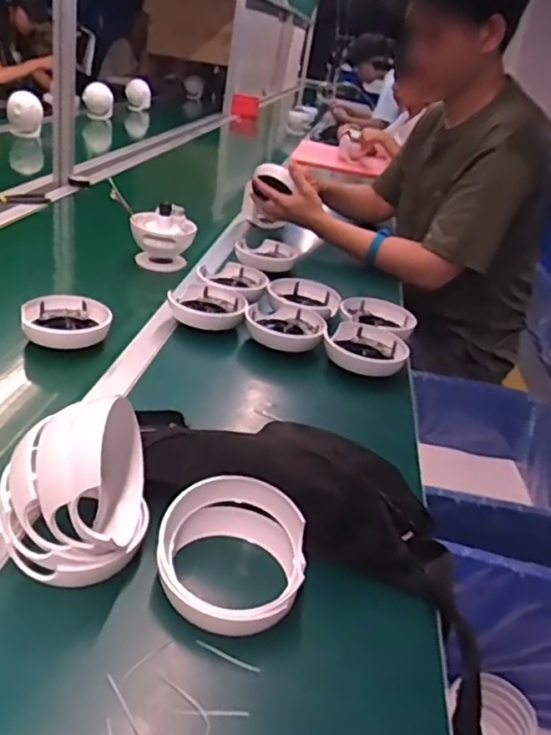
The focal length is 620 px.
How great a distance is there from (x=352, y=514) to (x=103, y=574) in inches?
8.26

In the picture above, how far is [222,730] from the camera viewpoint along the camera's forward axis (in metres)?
0.393

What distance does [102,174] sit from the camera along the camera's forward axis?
202.1 cm

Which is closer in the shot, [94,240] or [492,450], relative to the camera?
[492,450]

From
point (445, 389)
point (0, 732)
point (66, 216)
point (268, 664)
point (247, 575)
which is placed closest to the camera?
point (0, 732)

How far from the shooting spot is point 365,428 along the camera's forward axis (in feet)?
2.527

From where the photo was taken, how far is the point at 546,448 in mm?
1282

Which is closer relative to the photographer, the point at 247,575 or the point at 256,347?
the point at 247,575

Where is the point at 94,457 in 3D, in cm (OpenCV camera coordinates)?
(-12.8, 6.4, 42.9)

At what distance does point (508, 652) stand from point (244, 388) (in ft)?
1.731

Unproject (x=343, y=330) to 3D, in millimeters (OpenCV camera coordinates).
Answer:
(99, -55, 920)

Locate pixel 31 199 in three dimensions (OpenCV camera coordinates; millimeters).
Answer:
(-545, -375, 1339)

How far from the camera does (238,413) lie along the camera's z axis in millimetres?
749

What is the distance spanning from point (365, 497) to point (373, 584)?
72mm

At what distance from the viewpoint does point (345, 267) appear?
4.546 feet

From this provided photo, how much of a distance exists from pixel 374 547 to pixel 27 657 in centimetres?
28.4

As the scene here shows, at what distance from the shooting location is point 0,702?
1.256ft

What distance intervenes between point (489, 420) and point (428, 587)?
92.5 centimetres

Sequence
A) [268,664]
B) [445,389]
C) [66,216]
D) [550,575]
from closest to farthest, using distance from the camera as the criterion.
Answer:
[268,664] → [550,575] → [445,389] → [66,216]

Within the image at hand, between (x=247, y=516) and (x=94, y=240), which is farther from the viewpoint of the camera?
(x=94, y=240)

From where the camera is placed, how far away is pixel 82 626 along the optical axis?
0.450 meters

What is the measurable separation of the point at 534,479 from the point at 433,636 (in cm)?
91.6

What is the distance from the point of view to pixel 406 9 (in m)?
1.202
